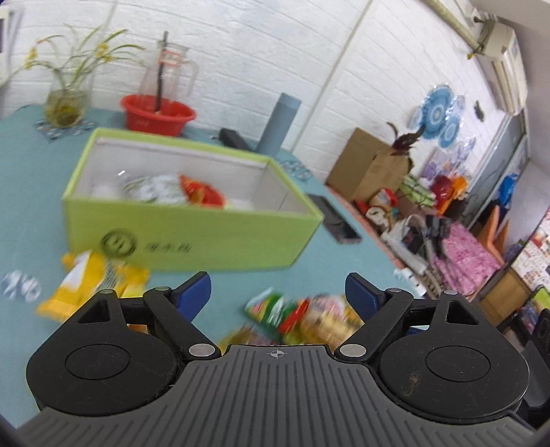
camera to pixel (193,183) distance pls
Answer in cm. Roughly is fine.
The camera is 33 centimeters from pixel (193,183).

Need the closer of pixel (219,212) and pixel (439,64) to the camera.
That would be pixel (219,212).

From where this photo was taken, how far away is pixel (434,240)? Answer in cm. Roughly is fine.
I'd estimate 90 centimeters.

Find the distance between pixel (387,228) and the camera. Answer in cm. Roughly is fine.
It's 85 centimeters away.

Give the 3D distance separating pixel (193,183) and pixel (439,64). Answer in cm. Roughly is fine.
Straight line: 119 centimeters.

